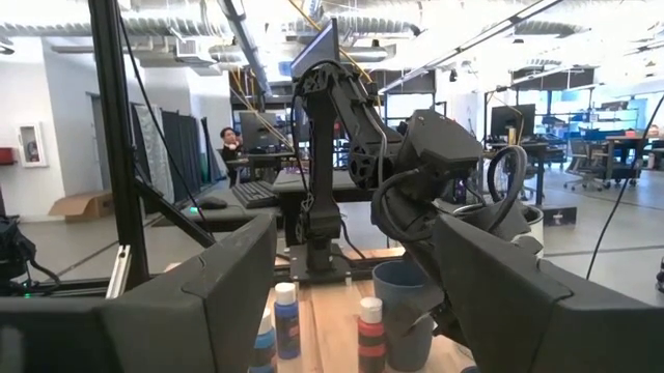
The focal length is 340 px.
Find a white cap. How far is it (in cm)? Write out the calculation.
Pixel: (369, 304)
Endpoints: (371, 297), (371, 323)
Span in the image = 323 - 297 = 26 px
Physical span ≈ 3.0 cm
Depth = focal length · physical span / span in the image = 340 · 3.0 / 26 = 39.2 cm
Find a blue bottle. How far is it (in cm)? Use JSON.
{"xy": [264, 355], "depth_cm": 38.2}
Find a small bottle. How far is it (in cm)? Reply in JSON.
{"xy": [286, 317], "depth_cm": 44.4}
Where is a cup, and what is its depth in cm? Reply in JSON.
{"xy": [409, 356], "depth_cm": 42.1}
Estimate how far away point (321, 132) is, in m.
0.607
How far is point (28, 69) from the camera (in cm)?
433.3
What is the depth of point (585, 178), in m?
5.080
